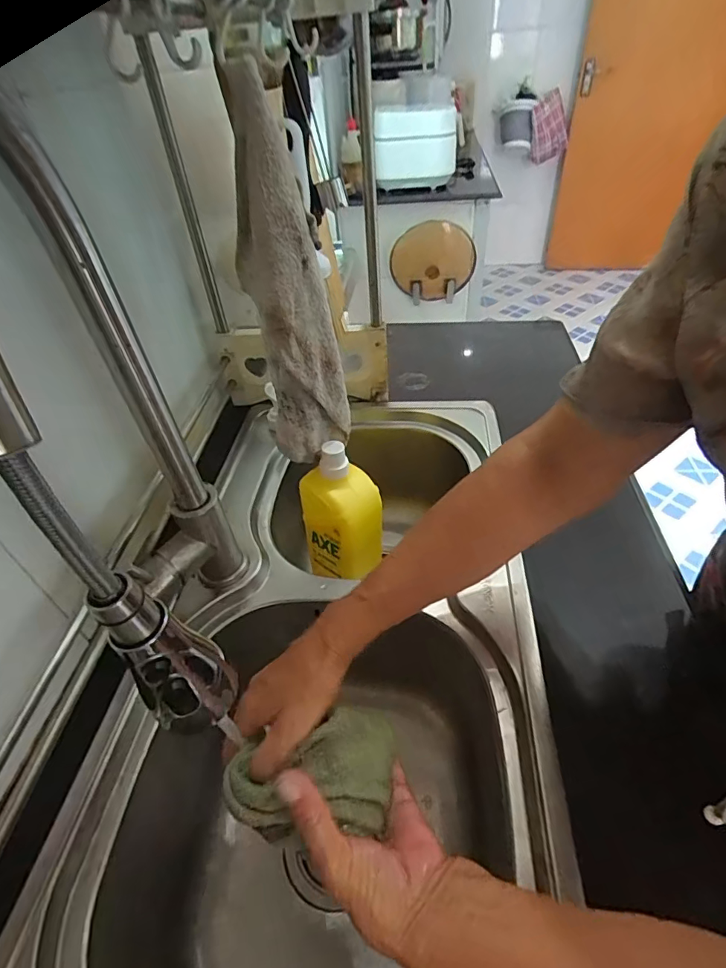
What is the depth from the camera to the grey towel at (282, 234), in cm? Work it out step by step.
Edge pixels: (231, 58), (319, 450)
Physical span across the view: about 37.8 cm
Apparent span = sqrt((319 - 231)^2 + (450 - 58)^2) = 402 px
Focal length: about 480 px
Distance = focal length * physical span / apparent span = 480 * 37.8 / 402 = 45.1 cm
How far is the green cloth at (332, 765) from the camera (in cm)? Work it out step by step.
Edge pixels: (223, 775), (393, 775)
Physical span across the view: about 11.8 cm
Apparent span = 393 - 223 = 170 px
Distance = focal length * physical span / apparent span = 480 * 11.8 / 170 = 33.3 cm
